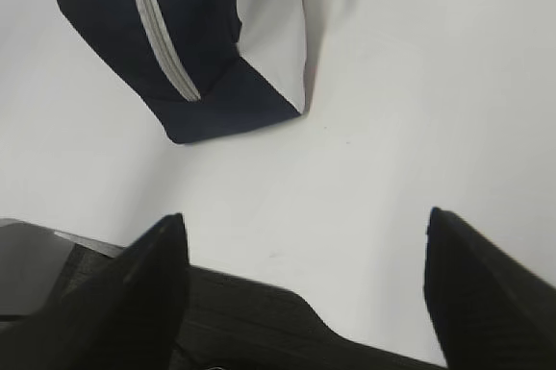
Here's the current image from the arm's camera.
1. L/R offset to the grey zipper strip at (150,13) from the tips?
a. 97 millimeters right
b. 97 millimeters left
b. 97 millimeters left
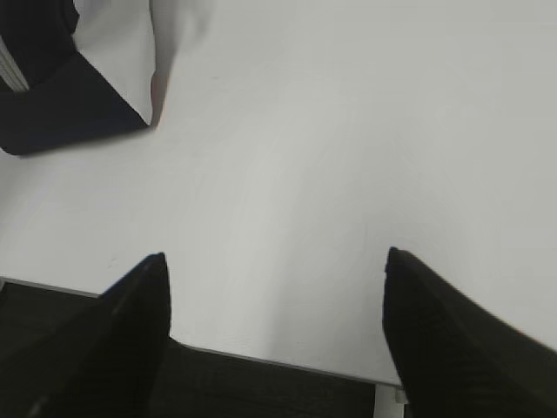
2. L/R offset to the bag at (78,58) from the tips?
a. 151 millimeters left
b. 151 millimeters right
a. 151 millimeters left
